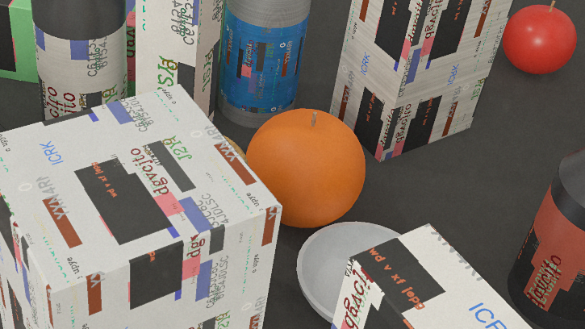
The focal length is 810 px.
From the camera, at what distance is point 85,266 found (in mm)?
219

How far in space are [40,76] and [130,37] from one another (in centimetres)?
7.4

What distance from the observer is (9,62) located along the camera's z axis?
614 mm

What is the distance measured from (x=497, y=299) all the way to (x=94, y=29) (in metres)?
0.33

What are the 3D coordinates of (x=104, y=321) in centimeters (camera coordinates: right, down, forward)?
(-5.4, 4.5, 23.2)

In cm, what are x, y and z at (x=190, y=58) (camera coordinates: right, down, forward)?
(-6.3, -6.5, 49.8)

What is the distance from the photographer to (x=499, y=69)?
28.37 inches

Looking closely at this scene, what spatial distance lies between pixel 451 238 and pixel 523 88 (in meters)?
0.21

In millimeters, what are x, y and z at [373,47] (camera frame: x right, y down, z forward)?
(57, -82, 570)

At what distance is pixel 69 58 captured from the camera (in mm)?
523

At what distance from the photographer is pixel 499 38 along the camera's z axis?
0.59m

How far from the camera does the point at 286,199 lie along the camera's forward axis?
1.653 ft

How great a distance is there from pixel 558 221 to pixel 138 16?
27.7 cm

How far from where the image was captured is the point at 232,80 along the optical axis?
59.7 cm

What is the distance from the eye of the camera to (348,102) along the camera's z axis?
61.6cm

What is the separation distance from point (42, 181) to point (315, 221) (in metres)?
0.29

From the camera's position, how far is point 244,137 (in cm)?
60.9
